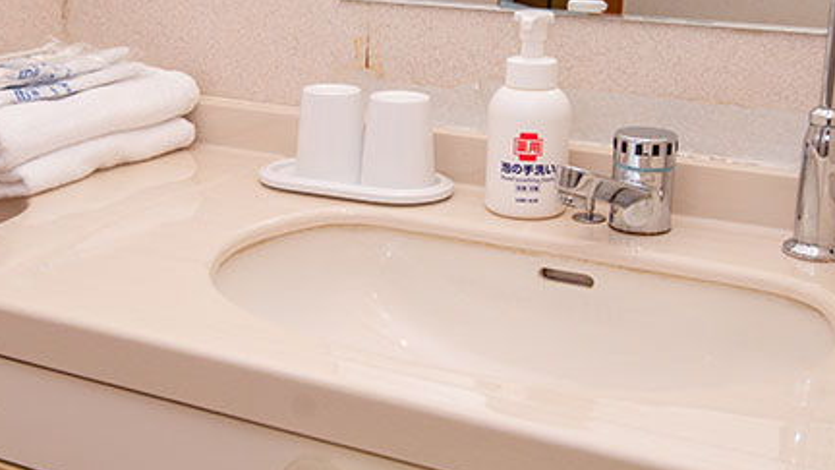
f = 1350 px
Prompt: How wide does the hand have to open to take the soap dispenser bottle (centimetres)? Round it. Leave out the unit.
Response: 7

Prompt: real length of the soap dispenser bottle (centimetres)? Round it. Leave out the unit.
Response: 16

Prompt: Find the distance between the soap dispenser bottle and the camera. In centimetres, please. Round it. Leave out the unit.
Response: 106

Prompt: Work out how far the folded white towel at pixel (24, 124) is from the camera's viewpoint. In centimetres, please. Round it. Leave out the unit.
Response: 108

